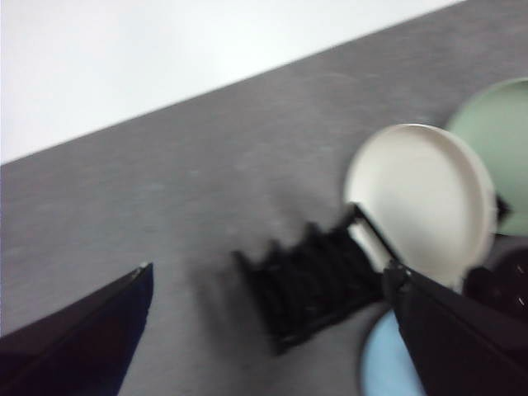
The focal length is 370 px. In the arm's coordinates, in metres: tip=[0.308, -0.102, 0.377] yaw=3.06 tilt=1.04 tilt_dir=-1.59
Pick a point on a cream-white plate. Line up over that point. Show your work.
Cream-white plate: at (425, 201)
Going straight down, the gripper lands: below the picture
Gap right in the picture ~ 0.162 m
Gap up in the picture ~ 0.224 m
Picture right, in the arm's axes = (cos(yaw), sin(yaw)) = (cos(3.06), sin(3.06)) = (-0.997, 0.082)
Picture up, in the arm's axes = (-sin(yaw), cos(yaw)) = (-0.082, -0.997)
Move = gap right * picture right + gap up * picture up = 0.162 * (-0.997, 0.082) + 0.224 * (-0.082, -0.997) = (-0.180, -0.210) m
Goal = tip + move = (0.308, -0.102) + (-0.180, -0.210) = (0.128, -0.312) m
Length of the move = sqrt((-0.180)**2 + (-0.210)**2) = 0.277 m
Lined up before the move (within 0.02 m)? 0.277 >= 0.02, so no
